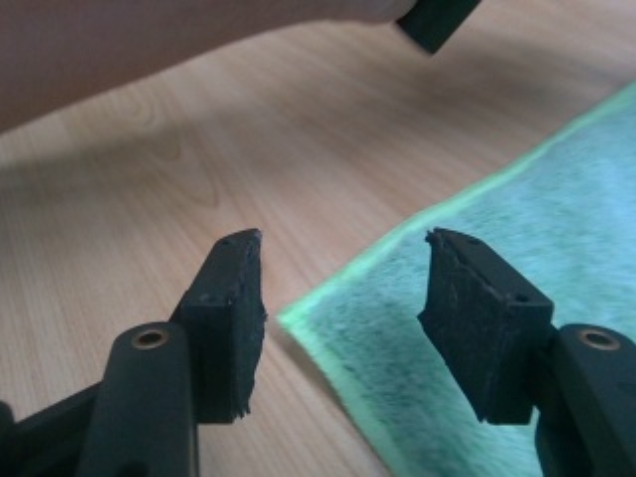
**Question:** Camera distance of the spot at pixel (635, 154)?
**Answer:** 7in

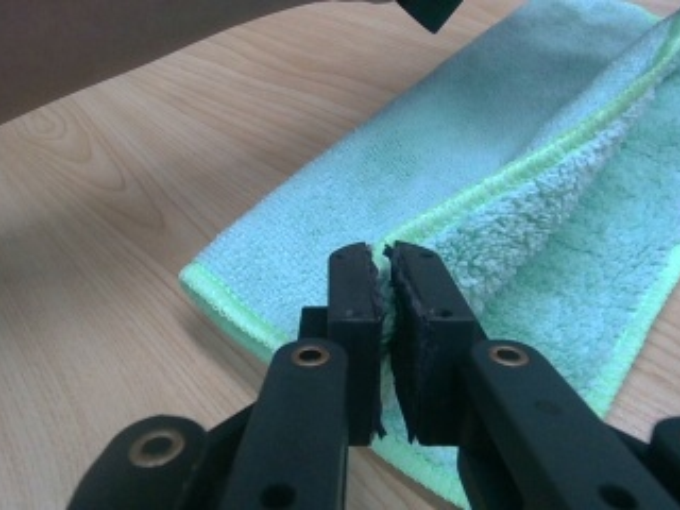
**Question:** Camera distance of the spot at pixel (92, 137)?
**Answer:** 10in

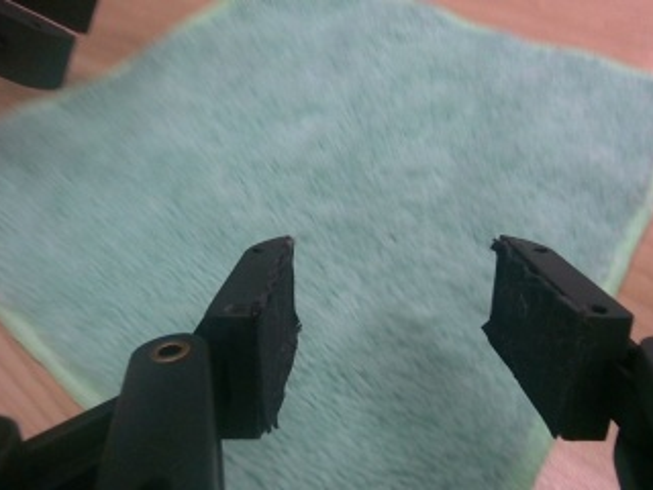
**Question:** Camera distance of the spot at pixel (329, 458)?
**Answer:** 5in

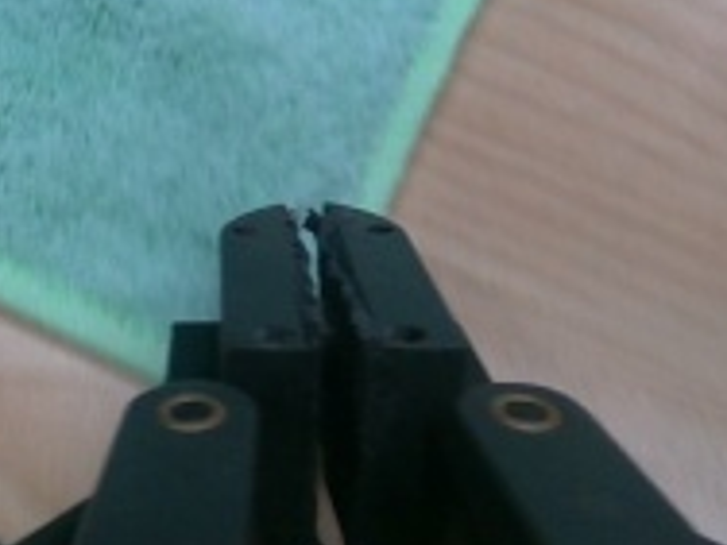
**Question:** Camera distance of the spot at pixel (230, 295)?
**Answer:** 3in

